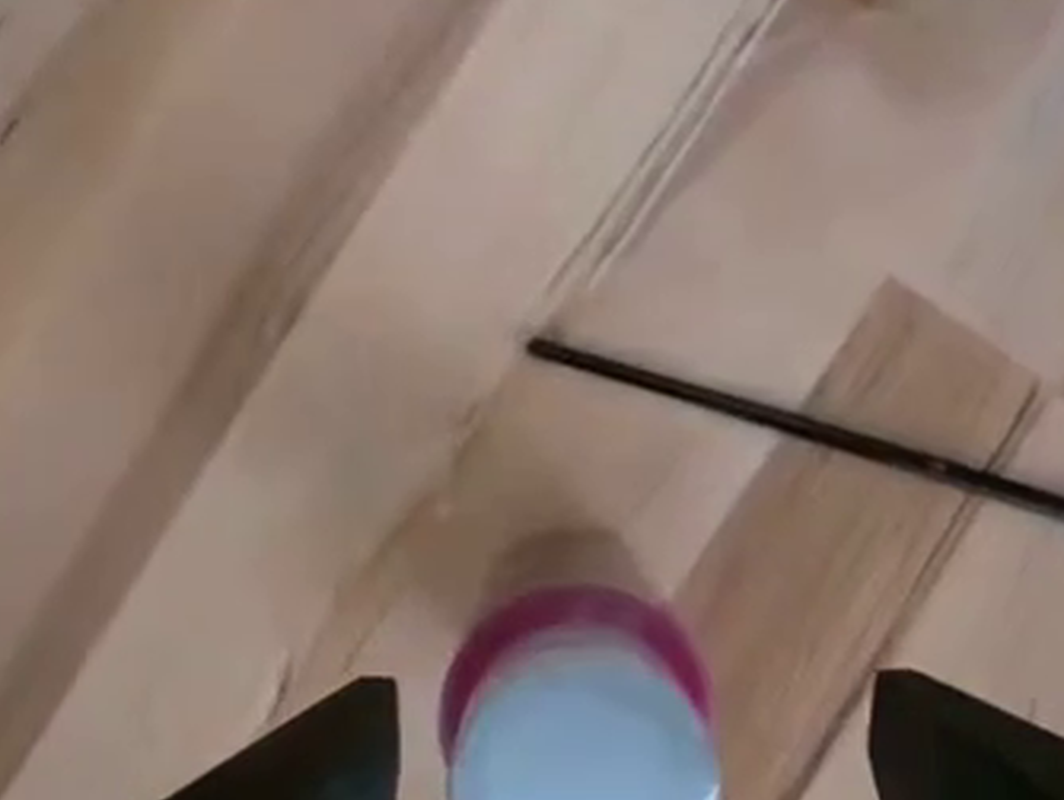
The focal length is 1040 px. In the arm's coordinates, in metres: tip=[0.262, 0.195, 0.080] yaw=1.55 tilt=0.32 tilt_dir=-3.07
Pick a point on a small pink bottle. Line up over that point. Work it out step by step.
Small pink bottle: pixel (581, 753)
Where the gripper would land: (653, 696)
Gap right in the image: about -0.008 m
Gap up in the image: about -0.006 m
Image right, in the arm's axes = (cos(yaw), sin(yaw)) = (cos(1.55), sin(1.55)) = (0.021, 1.000)
Image up, in the arm's axes = (-sin(yaw), cos(yaw)) = (-1.000, 0.021)
Move = gap right * image right + gap up * image up = -0.008 * (0.021, 1.000) + (-0.006) * (-1.000, 0.021) = (0.006, -0.008) m
Goal = tip + move = (0.262, 0.195) + (0.006, -0.008) = (0.268, 0.187) m
Distance to move = sqrt(0.006^2 + (-0.008)^2) = 0.010 m
Lined up already (within 0.02 m)? 0.010 < 0.02, so yes
